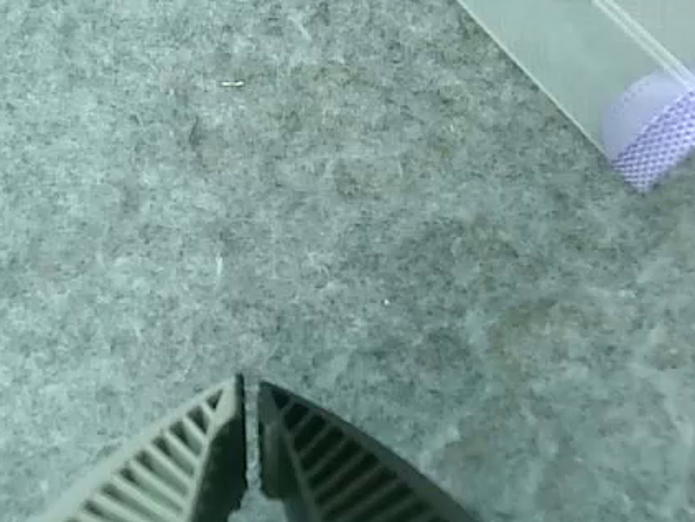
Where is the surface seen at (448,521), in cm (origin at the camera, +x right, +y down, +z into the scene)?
(1.3, 3.3, 9.5)

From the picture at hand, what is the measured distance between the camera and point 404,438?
15.5 centimetres

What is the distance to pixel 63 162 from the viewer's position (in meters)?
0.17

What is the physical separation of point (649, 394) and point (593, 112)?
0.07 m

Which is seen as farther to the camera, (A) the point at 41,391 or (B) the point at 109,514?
(A) the point at 41,391

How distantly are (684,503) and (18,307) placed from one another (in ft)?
0.48

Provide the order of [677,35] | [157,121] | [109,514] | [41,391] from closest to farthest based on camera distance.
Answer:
[109,514]
[41,391]
[157,121]
[677,35]

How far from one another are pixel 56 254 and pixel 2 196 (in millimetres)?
19

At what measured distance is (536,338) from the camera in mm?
165

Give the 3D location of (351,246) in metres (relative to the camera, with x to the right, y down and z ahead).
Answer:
(0.001, -0.003, 0.167)

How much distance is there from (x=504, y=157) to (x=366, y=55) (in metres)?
0.04

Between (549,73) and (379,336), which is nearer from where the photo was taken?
(379,336)

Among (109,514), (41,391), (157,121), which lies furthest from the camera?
(157,121)

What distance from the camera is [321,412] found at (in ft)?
0.41

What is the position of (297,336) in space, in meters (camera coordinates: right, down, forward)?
(-0.011, 0.016, 0.159)

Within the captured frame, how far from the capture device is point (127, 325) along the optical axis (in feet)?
0.51

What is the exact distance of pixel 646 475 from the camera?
0.16 m

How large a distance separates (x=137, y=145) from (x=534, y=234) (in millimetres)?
94

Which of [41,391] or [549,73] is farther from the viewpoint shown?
[549,73]

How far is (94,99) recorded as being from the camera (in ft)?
0.57

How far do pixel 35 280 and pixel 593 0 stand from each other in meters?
0.15

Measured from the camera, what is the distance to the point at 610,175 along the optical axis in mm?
181

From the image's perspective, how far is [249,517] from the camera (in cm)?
14.6
